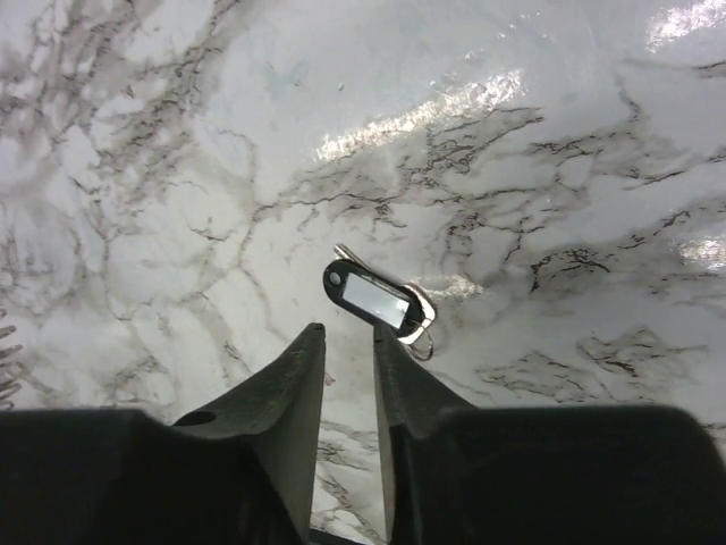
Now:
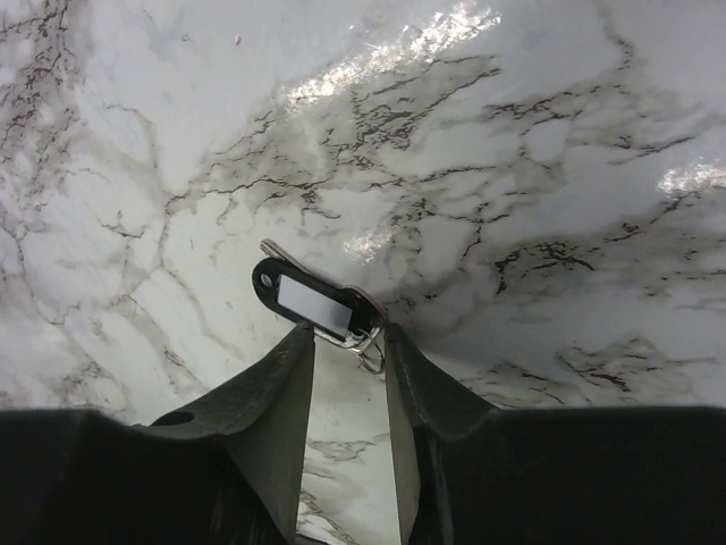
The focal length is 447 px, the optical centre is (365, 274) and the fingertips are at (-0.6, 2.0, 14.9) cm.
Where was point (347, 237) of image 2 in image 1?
[410, 243]
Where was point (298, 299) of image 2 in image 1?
[362, 294]
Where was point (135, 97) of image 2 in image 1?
[246, 125]
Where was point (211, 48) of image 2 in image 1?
[318, 92]
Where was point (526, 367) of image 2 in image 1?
[552, 356]
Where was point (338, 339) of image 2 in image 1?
[393, 329]
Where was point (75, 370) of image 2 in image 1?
[130, 365]
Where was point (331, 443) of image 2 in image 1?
[371, 433]
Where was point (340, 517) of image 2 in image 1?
[370, 510]
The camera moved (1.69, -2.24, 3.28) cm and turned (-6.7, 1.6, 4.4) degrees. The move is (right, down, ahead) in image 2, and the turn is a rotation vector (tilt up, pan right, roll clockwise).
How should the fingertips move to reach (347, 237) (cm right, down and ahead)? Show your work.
In image 1: (410, 243)
Lens distortion: small
With the camera's turn undone = (410, 243) rotated by (6.7, -1.6, -4.4) degrees = (393, 187)
Shift in y = 187 - 237 = -50 px
Pixels from centre = 187 - 274 = -87 px
Depth = (focal length · move down - pixels from centre · move ahead) / shift = (447 · (-2.24) - (-87) · 3.28) / (-50) = (-1001.28 - (-285.36)) / (-50) = -715.92 / (-50) = 14.3 cm
Right of the camera = (x - centre x) · depth / focal length = (347 - 365) · 14.3 / 447 = -0.6 cm
Down from the camera = (y - centre y) · depth / focal length = (237 - 274) · 14.3 / 447 = -1.2 cm
Offset = (right, down, depth) - fingertips = (-0.6, -1.2, 14.3) - (-0.6, 2.0, 14.9) = (0.0, -3.2, -0.6) cm
Would closing now pinch that exact spot? no
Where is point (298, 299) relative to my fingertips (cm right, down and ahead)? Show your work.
In image 1: (362, 294)
Lens distortion: small
With the camera's turn undone = (362, 294) rotated by (6.7, -1.6, -4.4) degrees = (349, 242)
Shift in y = 242 - 299 = -57 px
Pixels from centre = 242 - 274 = -32 px
Depth = (focal length · move down - pixels from centre · move ahead) / shift = (447 · (-2.24) - (-32) · 3.28) / (-57) = (-1001.28 - (-104.96)) / (-57) = -896.32 / (-57) = 15.7 cm
Right of the camera = (x - centre x) · depth / focal length = (298 - 365) · 15.7 / 447 = -2.4 cm
Down from the camera = (y - centre y) · depth / focal length = (299 - 274) · 15.7 / 447 = 0.9 cm
Offset = (right, down, depth) - fingertips = (-2.4, 0.9, 15.7) - (-0.6, 2.0, 14.9) = (-1.8, -1.1, 0.8) cm
Would closing now pinch that exact spot? maybe
